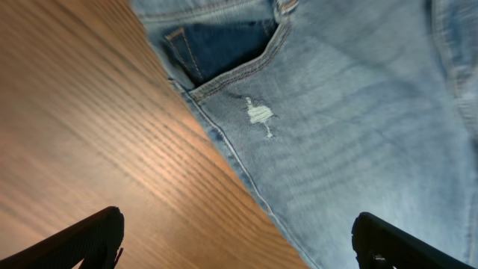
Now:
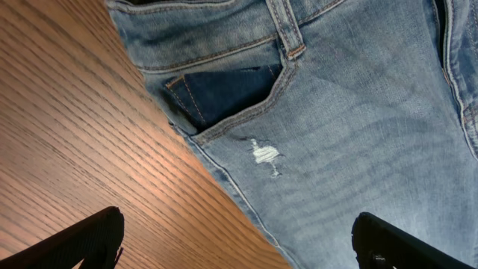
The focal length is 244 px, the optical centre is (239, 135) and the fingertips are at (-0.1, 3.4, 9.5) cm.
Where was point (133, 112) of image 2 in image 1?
[143, 97]
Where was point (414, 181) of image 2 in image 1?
[405, 152]
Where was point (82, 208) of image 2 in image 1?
[96, 187]
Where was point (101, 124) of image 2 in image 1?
[114, 109]
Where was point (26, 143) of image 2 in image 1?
[47, 126]
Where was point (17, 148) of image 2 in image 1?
[39, 131]
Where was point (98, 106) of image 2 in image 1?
[113, 91]
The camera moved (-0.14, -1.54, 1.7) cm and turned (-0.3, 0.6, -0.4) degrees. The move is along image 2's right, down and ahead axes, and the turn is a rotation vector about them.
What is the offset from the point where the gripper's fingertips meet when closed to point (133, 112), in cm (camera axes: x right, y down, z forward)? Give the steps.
Same point in image 1: (143, 97)
Lens distortion: small
With the camera's turn undone = (143, 97) rotated by (0.3, -0.6, 0.4) degrees = (140, 95)
Disparity in y = 95 - 112 = -17 px
Pixels from centre = 95 - 135 = -40 px
Depth = (focal length · move down - pixels from centre · move ahead) / disparity = (244 · (-1.54) - (-40) · 1.7) / (-17) = (-375.76 - (-68)) / (-17) = -307.76 / (-17) = 18.1 cm
Right of the camera = (x - centre x) · depth / focal length = (133 - 239) · 18.1 / 244 = -7.9 cm
Down from the camera = (y - centre y) · depth / focal length = (112 - 135) · 18.1 / 244 = -1.7 cm
Offset = (right, down, depth) - fingertips = (-7.9, -1.7, 18.1) - (-0.1, 3.4, 9.5) = (-7.8, -5.1, 8.6) cm
Is that point where the fingertips would close? no
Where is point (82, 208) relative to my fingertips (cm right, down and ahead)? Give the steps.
Same point in image 1: (96, 187)
Lens distortion: small
With the camera's turn undone = (96, 187) rotated by (0.3, -0.6, 0.4) degrees = (92, 185)
Disparity in y = 185 - 208 = -23 px
Pixels from centre = 185 - 135 = 50 px
Depth = (focal length · move down - pixels from centre · move ahead) / disparity = (244 · (-1.54) - 50 · 1.7) / (-23) = (-375.76 - 85) / (-23) = -460.76 / (-23) = 20.0 cm
Right of the camera ≈ -13.1 cm
Down from the camera ≈ 6.1 cm
Offset = (right, down, depth) - fingertips = (-13.1, 6.1, 20.0) - (-0.1, 3.4, 9.5) = (-13.0, 2.7, 10.5) cm
Is that point where the fingertips would close? no
